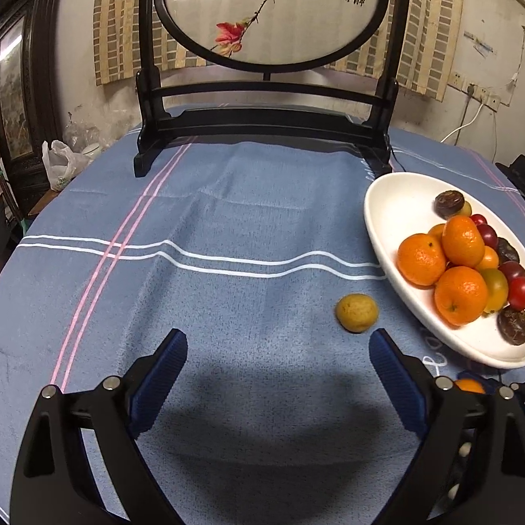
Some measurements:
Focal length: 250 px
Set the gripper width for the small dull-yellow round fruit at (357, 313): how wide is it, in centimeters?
2.8 cm
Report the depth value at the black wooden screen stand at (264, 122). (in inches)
12.2 in
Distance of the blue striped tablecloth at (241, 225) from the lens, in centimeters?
22.5 cm
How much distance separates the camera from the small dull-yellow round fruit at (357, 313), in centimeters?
15.3 cm
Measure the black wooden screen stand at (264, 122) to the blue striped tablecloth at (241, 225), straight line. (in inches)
7.4 in
